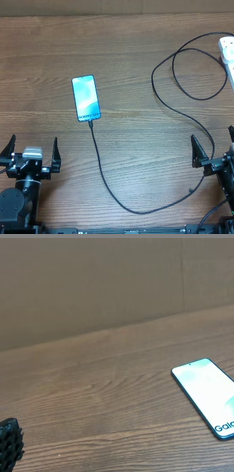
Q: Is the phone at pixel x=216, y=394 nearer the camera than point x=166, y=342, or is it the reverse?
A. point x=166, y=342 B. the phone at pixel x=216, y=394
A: B.
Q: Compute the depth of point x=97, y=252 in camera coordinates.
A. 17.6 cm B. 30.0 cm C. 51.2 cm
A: C.
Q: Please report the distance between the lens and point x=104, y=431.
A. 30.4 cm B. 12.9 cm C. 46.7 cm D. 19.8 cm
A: A.
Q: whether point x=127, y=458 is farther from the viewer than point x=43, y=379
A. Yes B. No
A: B.
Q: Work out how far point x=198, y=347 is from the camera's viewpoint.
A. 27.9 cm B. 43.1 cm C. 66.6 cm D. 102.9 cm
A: B.
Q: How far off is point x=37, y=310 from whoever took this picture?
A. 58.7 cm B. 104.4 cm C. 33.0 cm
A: A.
